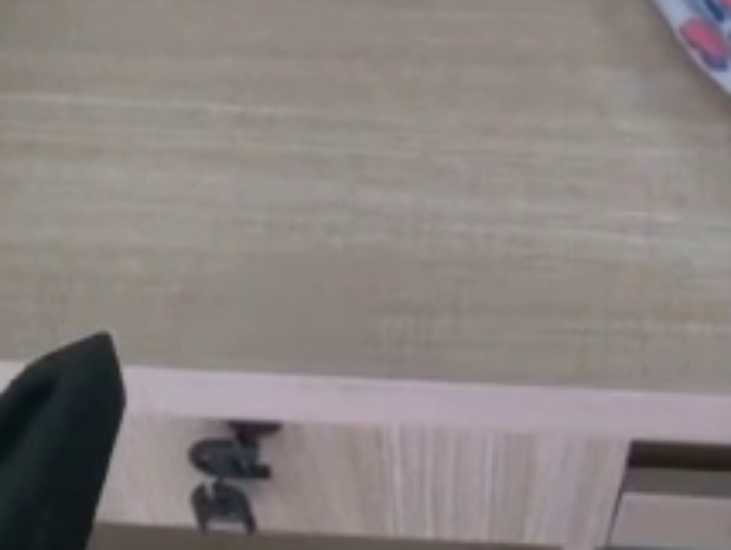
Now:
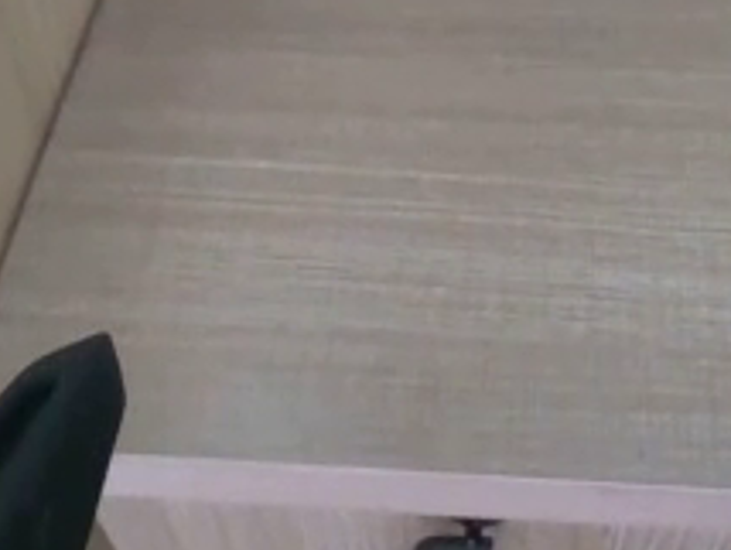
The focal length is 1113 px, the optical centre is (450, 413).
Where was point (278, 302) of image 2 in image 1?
[60, 221]
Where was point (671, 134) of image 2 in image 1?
[454, 69]
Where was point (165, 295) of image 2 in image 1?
out of view
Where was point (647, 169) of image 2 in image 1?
[426, 100]
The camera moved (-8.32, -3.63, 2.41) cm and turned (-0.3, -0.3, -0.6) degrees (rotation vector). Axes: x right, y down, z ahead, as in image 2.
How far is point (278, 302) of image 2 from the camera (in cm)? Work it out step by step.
Match in image 1: (60, 221)
Lens distortion: small
Corrected for the turn = (60, 221) rotated by (0.3, 0.3, 0.6) degrees = (68, 211)
Parallax in x = 68 - 278 = -210 px
Pixels from centre = 68 - 450 = -382 px
Depth = (focal length * move right - pixels from centre * move ahead) / parallax = (1113 * (-8.32) - (-382) * 2.41) / (-210) = (-9260.16 - (-920.62)) / (-210) = -8339.54 / (-210) = 39.7 cm
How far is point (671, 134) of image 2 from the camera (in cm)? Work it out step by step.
Match in image 1: (454, 69)
Lens distortion: small
Corrected for the turn = (454, 69) rotated by (0.3, 0.3, 0.6) degrees = (463, 63)
Parallax in x = 463 - 671 = -208 px
Pixels from centre = 463 - 450 = 13 px
Depth = (focal length * move right - pixels from centre * move ahead) / parallax = (1113 * (-8.32) - 13 * 2.41) / (-208) = (-9260.16 - 31.33) / (-208) = -9291.49 / (-208) = 44.7 cm
